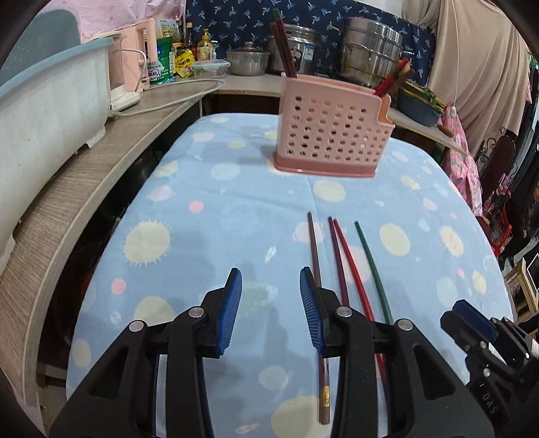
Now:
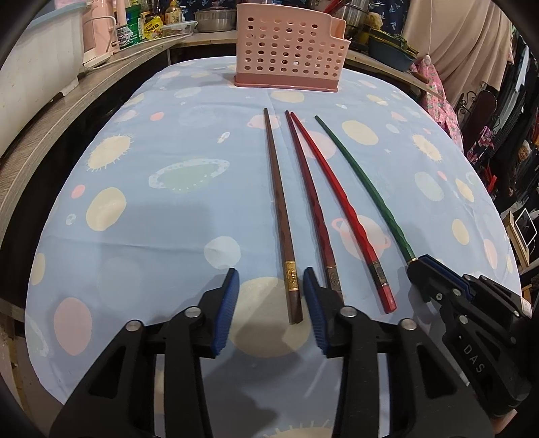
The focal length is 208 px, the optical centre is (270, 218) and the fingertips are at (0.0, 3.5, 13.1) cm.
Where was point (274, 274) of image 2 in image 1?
[311, 392]
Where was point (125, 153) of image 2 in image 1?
[165, 253]
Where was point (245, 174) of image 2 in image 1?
[292, 304]
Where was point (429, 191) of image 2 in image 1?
[445, 297]
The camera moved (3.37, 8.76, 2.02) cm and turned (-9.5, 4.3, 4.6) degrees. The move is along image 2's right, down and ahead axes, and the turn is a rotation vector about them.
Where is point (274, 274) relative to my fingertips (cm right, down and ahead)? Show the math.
Same point in image 1: (311, 392)
Lens distortion: too large to triangulate
Estimated depth: about 13.2 cm
Right of the camera = (x - centre x) * depth / focal length = (274 - 270) * 13.2 / 208 = 0.3 cm
Down from the camera = (y - centre y) * depth / focal length = (274 - 218) * 13.2 / 208 = 3.6 cm
From the fingertips = (right, down, depth) - fingertips = (0.3, 3.6, 13.2) - (0.0, 3.5, 13.1) = (0.3, 0.1, 0.1) cm
Between the fingers? yes
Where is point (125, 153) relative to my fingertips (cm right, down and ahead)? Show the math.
Same point in image 1: (165, 253)
Lens distortion: too large to triangulate
Estimated depth: about 18.3 cm
Right of the camera: about -16.3 cm
Down from the camera: about -7.3 cm
From the fingertips = (right, down, depth) - fingertips = (-16.3, -7.3, 18.3) - (0.0, 3.5, 13.1) = (-16.3, -10.8, 5.2) cm
Between the fingers? no
